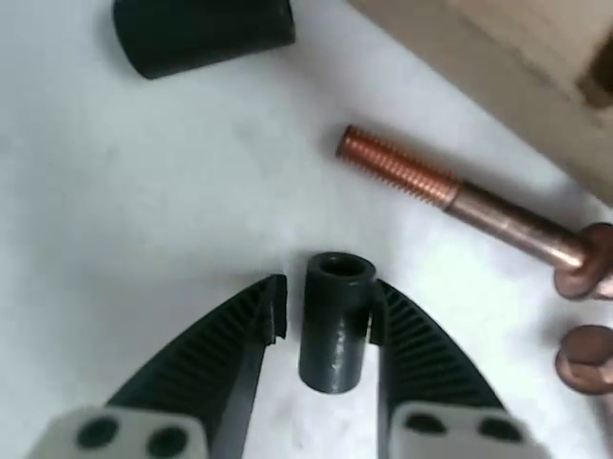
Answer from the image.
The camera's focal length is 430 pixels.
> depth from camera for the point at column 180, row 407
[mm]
Around 82 millimeters
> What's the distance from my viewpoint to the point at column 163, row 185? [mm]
Around 114 millimeters
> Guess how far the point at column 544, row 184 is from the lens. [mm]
Around 110 millimeters
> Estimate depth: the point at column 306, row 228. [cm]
Around 11.8 centimeters
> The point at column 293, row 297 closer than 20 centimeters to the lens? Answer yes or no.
Yes
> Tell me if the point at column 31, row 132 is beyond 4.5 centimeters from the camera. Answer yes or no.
Yes
